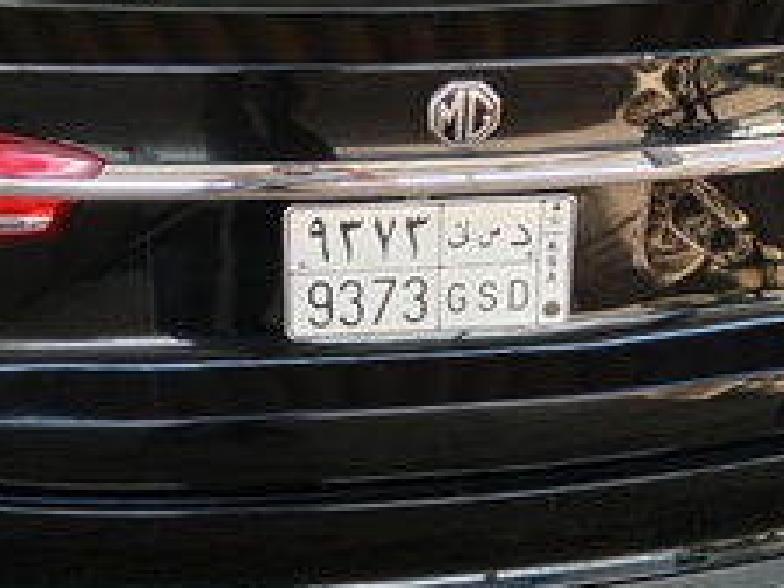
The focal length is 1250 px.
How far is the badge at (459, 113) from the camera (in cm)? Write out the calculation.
Edges: (426, 113), (502, 113)
Real size ≈ 7.9 cm
Size in the image = 502 - 426 = 76 px
Depth = focal length × real size / size in the image = 1250 × 7.9 / 76 = 129.9 cm
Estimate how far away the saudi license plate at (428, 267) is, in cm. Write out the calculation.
Edges: (282, 274), (572, 263)
Real size ≈ 31.4 cm
Size in the image = √((572 - 282)² + (274 - 263)²) = 290 px
Depth = focal length × real size / size in the image = 1250 × 31.4 / 290 = 135.3 cm
